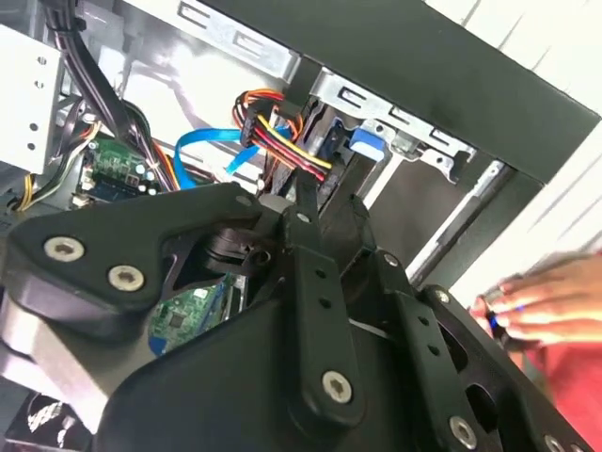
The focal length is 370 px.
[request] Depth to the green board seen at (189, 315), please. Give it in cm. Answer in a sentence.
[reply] The z-distance from the camera to the green board seen at (189, 315) is 43.5 cm.
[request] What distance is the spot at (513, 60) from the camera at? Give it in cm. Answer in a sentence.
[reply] The depth of the spot at (513, 60) is 14.9 cm.
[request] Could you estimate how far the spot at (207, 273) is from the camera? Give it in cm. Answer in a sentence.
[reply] The spot at (207, 273) appears at a camera distance of 10.7 cm.
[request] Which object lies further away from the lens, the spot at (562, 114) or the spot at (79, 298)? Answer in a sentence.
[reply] Of the spot at (562, 114) and the spot at (79, 298), the more remote from the camera is the spot at (562, 114).
